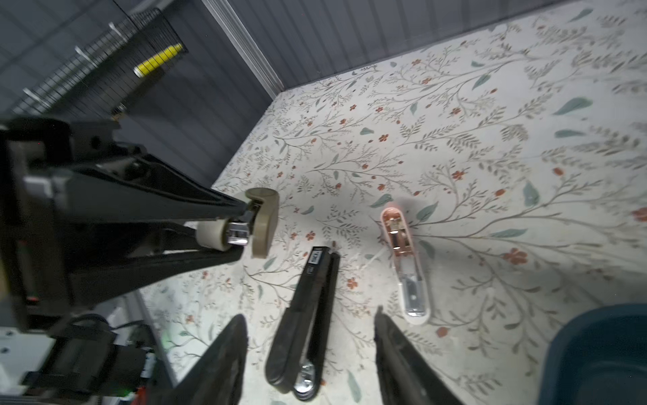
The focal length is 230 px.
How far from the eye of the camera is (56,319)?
0.117 meters

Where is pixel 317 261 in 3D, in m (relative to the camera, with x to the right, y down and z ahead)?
(0.007, 0.075, 0.283)

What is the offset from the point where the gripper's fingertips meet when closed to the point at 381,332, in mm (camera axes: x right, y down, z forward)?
(27, -4, -11)

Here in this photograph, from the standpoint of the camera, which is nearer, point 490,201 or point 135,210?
point 135,210

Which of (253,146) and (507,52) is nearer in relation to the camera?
(507,52)

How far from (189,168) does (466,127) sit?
0.700 meters

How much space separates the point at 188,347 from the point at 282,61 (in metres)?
0.773

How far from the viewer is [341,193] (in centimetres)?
37.7

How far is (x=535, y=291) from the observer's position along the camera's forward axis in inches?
7.45

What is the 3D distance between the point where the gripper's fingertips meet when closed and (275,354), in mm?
159

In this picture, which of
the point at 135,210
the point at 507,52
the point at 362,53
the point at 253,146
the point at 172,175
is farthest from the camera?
the point at 253,146

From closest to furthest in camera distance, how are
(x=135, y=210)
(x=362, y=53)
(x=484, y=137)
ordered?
(x=135, y=210) < (x=484, y=137) < (x=362, y=53)

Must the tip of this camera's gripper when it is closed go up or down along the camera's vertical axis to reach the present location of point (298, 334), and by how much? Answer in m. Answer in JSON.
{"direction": "down", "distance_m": 0.078}

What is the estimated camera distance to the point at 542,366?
0.546 feet

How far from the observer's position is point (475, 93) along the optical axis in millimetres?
334

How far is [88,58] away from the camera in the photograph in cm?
49.9

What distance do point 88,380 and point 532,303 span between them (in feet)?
1.707

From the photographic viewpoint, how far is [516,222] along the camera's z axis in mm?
222

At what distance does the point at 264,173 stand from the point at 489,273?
18.32 inches

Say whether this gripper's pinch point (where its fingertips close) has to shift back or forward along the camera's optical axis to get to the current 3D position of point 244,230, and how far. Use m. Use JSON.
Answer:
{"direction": "forward", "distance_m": 0.042}

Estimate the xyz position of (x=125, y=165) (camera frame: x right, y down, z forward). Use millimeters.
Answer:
(-107, -17, 131)

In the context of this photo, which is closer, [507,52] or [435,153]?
[435,153]

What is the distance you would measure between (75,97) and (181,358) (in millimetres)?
563

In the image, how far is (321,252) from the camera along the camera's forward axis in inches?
11.44

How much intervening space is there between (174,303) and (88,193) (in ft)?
1.499

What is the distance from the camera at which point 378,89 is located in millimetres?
484

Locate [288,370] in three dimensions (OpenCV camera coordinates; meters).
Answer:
(-0.021, 0.150, 0.209)
